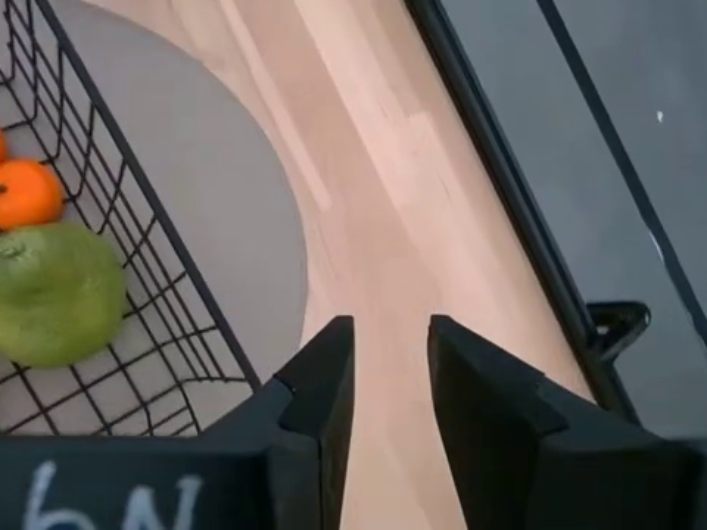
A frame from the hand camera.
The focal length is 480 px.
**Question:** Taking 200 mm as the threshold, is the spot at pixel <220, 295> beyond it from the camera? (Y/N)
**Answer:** Y

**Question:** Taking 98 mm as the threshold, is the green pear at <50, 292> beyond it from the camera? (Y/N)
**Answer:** Y

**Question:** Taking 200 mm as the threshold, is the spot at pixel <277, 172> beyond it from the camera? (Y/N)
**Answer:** Y

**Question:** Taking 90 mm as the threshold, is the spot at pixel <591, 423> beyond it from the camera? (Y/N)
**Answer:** N

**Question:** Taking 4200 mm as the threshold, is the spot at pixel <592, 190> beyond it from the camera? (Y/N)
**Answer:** N

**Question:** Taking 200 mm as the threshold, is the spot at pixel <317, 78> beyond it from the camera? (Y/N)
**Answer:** Y

